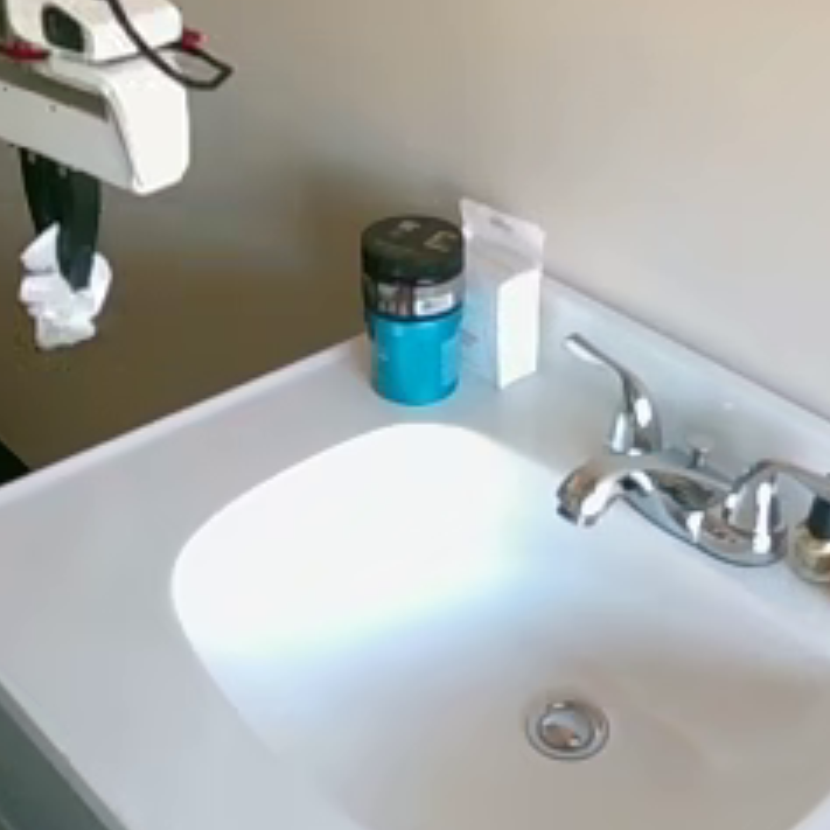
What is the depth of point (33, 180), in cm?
85.5
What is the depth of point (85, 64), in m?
0.748
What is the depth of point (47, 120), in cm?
81.1
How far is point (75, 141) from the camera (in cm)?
80.3
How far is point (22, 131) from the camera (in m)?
0.829
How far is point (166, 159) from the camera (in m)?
0.786
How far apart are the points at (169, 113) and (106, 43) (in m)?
0.055
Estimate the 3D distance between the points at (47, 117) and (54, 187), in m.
0.051
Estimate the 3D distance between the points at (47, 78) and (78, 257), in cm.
12.1
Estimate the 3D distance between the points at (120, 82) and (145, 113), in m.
0.021
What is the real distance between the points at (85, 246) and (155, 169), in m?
0.119
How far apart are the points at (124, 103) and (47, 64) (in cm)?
6.8
